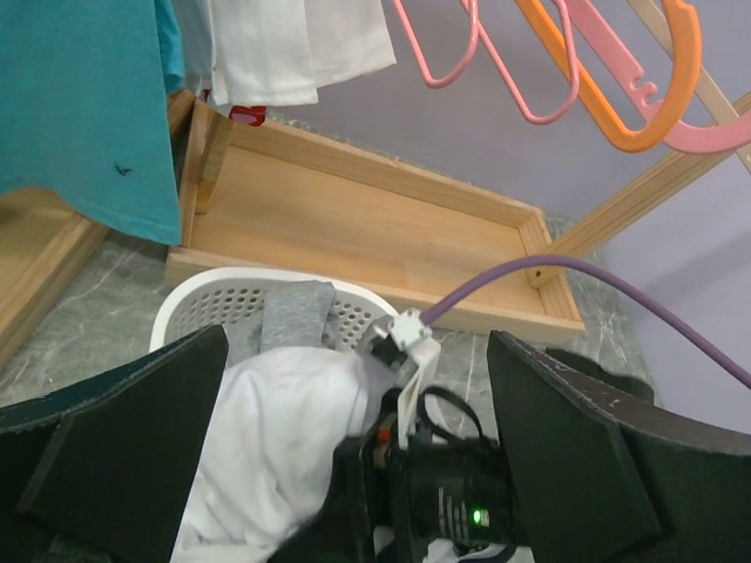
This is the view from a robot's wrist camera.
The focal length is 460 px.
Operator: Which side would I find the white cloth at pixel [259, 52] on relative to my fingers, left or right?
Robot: left
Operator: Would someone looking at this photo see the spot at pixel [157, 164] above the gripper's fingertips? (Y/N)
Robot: Y
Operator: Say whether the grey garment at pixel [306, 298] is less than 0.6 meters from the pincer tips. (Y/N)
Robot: Y
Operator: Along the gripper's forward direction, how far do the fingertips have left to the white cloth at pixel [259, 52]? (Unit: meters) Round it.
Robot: 0.18
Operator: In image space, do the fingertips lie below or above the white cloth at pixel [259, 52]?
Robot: below
